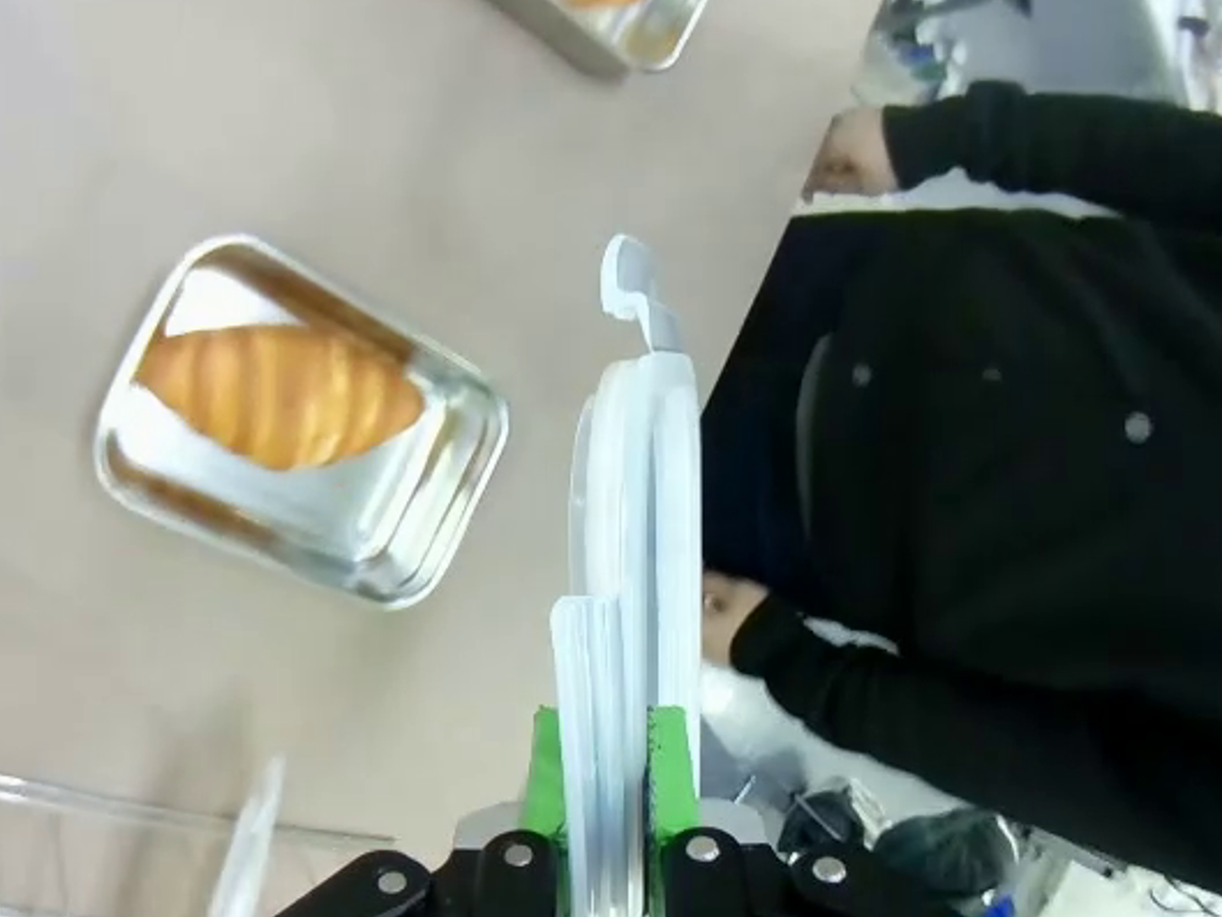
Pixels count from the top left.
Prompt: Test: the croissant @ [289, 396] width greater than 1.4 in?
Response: Yep

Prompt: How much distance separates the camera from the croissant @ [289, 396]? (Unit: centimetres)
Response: Roughly 37.0 cm

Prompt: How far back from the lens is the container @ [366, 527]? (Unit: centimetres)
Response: Roughly 45.4 cm

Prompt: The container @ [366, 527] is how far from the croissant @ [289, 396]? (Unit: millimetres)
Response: Roughly 106 mm

